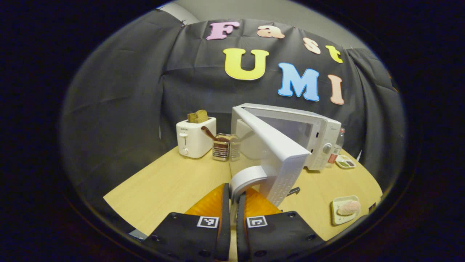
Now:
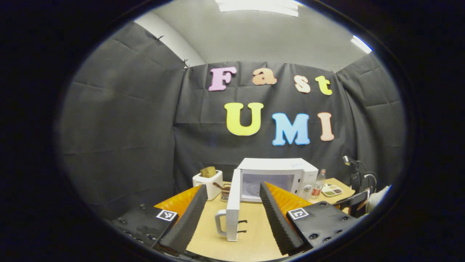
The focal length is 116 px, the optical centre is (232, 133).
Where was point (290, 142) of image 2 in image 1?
[298, 95]
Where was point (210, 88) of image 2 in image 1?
[208, 38]
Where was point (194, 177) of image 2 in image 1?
[178, 124]
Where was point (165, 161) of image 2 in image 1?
[151, 114]
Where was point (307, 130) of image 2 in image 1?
[317, 87]
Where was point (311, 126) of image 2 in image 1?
[321, 84]
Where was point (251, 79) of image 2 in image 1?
[255, 32]
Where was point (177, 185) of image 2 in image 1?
[164, 141]
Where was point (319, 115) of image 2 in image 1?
[329, 76]
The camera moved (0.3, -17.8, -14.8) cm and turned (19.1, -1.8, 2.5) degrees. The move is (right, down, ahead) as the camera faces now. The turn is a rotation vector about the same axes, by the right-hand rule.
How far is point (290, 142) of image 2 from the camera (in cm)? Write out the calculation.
Match in image 1: (298, 95)
Lens distortion: too large to triangulate
Depth by eye ≈ 95.6 cm
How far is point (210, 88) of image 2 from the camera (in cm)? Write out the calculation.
Match in image 1: (208, 38)
Lens distortion: too large to triangulate
Depth by eye ≈ 115.7 cm
